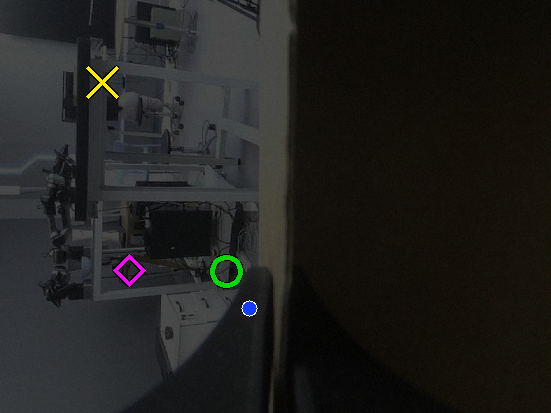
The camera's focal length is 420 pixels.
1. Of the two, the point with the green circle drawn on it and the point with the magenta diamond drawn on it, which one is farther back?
point with the magenta diamond drawn on it
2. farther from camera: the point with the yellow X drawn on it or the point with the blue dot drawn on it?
point with the yellow X drawn on it
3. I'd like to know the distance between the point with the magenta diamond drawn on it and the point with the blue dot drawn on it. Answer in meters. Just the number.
3.4
